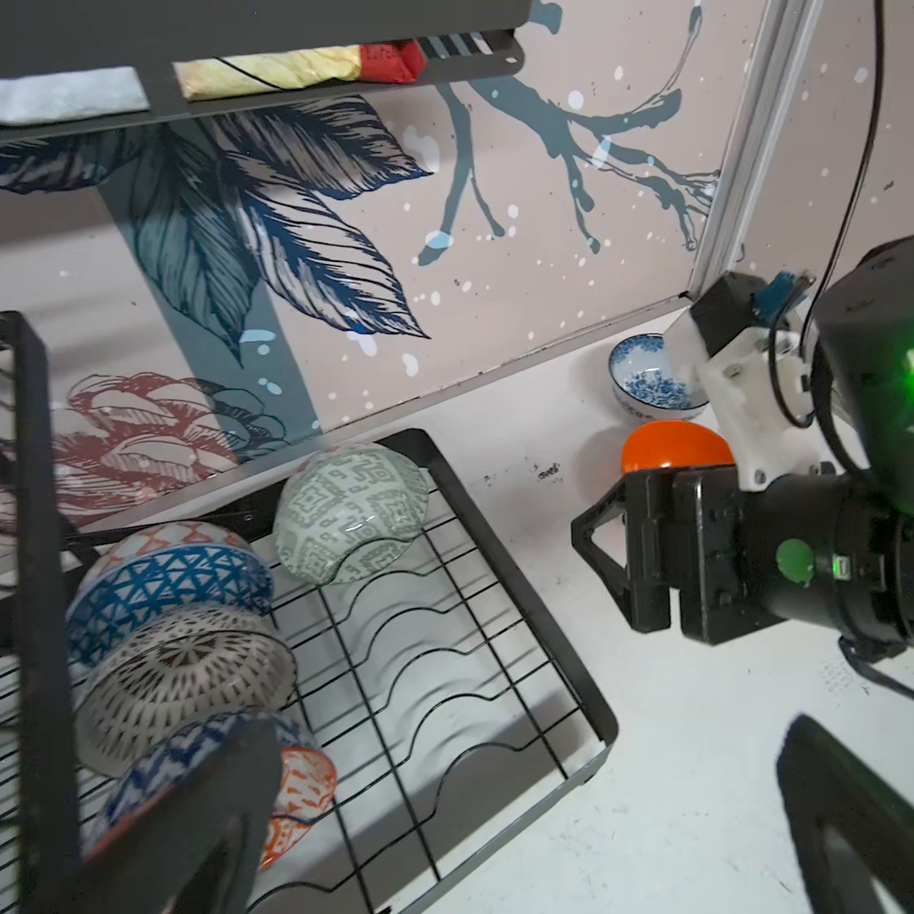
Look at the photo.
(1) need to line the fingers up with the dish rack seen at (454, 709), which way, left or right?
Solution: left
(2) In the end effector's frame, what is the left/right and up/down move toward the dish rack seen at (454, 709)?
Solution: left by 5.1 centimetres, then down by 24.0 centimetres
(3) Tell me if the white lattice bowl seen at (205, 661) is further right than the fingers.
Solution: no
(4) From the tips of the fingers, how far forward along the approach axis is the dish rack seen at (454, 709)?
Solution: 19.1 centimetres
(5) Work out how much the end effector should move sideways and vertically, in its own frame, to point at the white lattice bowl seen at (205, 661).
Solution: left by 18.6 centimetres, then down by 15.1 centimetres
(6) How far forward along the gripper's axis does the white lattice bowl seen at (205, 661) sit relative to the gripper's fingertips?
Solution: 15.2 centimetres
